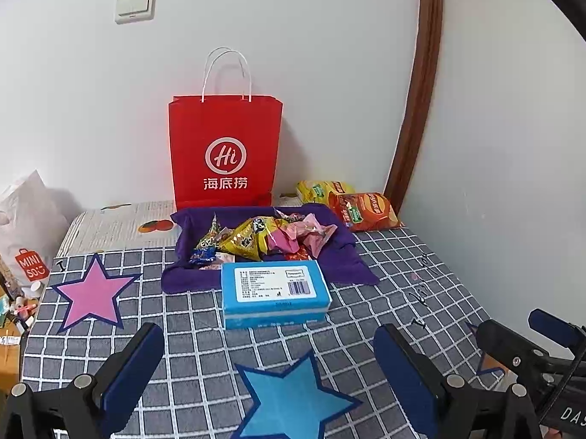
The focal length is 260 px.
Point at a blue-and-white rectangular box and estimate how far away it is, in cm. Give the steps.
Location: (262, 293)
Endpoints: (222, 296), (328, 291)
Span in the image = sqrt((328 - 222)^2 + (296 - 291)^2) = 106 px
Actual span ≈ 15.5 cm
Depth = focal length * actual span / span in the image = 260 * 15.5 / 106 = 38.0 cm
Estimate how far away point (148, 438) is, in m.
0.229
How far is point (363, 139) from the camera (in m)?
0.709
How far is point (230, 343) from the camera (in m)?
0.360
